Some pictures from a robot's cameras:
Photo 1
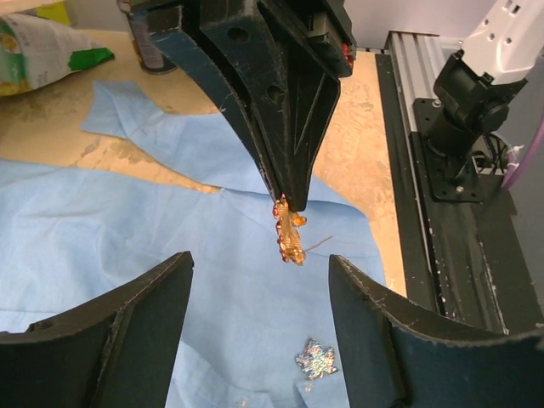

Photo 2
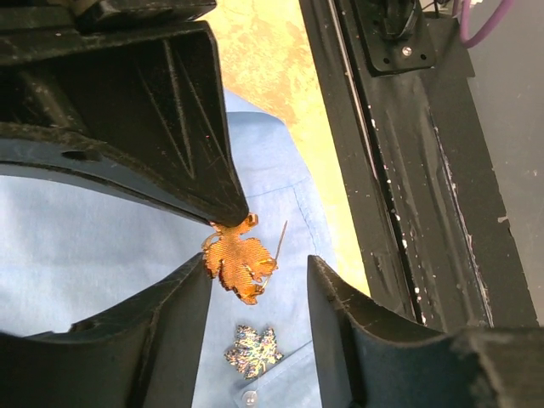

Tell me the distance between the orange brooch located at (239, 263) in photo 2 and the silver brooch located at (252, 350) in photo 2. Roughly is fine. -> roughly 14 cm
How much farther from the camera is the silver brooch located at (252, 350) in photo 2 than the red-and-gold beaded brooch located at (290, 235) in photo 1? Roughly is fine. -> 7 cm
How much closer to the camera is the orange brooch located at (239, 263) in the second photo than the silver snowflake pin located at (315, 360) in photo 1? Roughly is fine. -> 20 cm
